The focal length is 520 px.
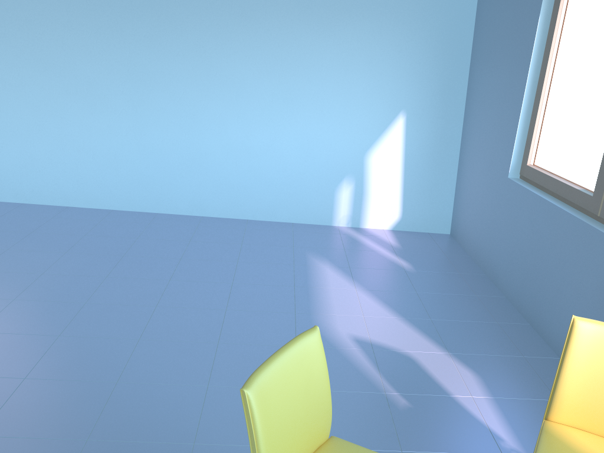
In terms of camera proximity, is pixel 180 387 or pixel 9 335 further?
pixel 9 335

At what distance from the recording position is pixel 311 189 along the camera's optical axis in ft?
14.5

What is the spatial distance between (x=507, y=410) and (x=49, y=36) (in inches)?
161

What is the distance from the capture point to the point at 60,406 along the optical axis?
6.82 ft

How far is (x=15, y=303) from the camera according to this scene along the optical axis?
9.33 ft

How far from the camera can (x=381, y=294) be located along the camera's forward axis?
3.27 m

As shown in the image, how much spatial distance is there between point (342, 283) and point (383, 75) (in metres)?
1.84

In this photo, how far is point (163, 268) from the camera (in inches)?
134

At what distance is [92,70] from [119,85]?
0.23 m

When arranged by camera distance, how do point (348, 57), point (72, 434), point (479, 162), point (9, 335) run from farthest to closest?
point (348, 57)
point (479, 162)
point (9, 335)
point (72, 434)

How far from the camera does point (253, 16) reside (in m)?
4.11

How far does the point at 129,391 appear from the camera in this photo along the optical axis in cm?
219

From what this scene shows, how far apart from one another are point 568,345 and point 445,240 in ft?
9.20

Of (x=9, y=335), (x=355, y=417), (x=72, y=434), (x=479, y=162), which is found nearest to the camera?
(x=72, y=434)

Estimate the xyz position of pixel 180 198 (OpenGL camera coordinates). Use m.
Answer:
(-1.04, 0.24, -4.46)

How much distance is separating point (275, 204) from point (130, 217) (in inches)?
47.6

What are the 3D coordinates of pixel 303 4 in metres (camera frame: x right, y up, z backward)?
(0.01, 1.74, -4.11)

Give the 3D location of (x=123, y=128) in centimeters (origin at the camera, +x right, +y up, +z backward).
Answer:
(-146, 80, -429)

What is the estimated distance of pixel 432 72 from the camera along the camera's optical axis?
423 cm

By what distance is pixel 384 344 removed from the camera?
2.70 meters

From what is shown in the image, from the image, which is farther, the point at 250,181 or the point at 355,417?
the point at 250,181

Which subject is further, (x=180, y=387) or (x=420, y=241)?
(x=420, y=241)

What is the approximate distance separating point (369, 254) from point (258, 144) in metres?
1.30
